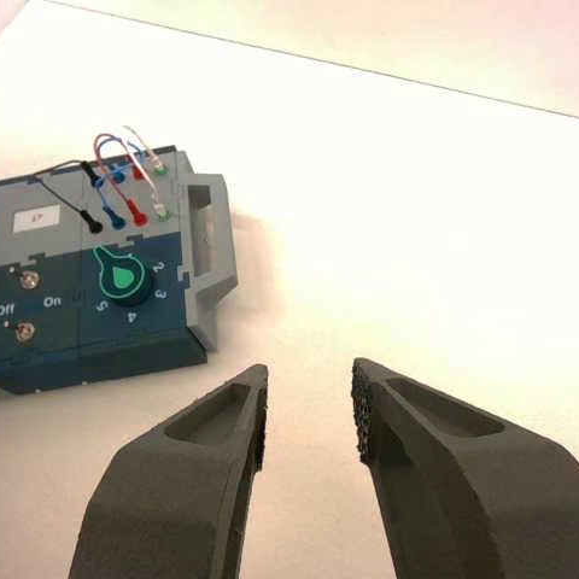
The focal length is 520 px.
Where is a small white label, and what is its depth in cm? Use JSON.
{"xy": [37, 217], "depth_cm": 51.6}
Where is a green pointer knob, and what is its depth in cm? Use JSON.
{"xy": [126, 276], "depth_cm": 45.1}
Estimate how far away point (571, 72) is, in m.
0.566
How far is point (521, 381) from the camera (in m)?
0.474
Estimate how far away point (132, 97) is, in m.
0.695
